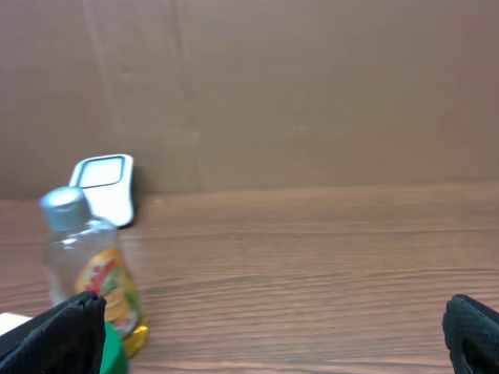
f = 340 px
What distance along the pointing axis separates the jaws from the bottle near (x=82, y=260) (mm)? 144
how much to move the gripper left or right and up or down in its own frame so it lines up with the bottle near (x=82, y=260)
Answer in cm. left 15.7, down 9.2
